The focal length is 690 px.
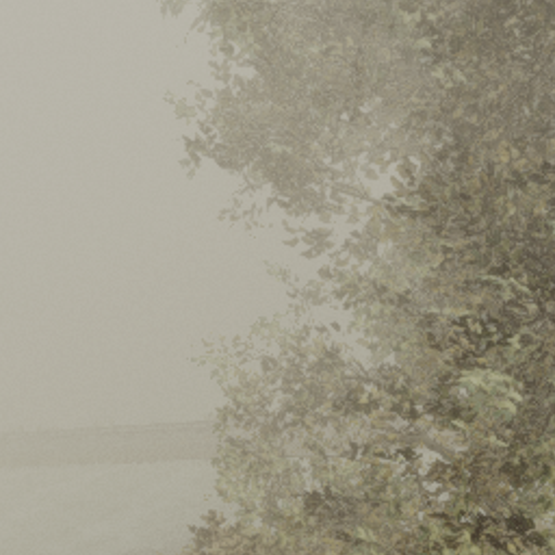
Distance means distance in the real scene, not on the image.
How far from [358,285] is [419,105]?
10.5ft

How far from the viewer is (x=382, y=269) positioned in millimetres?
12950

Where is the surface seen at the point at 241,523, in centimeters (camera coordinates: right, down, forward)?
(-70, 483, 1288)

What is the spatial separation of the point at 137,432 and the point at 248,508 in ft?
80.5

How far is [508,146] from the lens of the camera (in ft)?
27.1

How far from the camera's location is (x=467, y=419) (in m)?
8.08

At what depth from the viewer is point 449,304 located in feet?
38.0

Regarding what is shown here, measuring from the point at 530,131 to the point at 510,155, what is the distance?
109cm

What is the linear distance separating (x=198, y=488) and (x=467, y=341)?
22.4m

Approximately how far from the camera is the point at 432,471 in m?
9.35

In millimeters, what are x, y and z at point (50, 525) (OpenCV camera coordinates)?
(-8420, 9298, 24799)

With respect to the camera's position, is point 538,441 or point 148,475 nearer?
point 538,441

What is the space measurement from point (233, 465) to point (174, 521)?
11399 millimetres

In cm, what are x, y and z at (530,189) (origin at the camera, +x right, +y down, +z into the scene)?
(269, -85, 759)

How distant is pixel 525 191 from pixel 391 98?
395 cm

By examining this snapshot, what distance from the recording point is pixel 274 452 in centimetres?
1415

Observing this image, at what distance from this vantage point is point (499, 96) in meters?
8.65
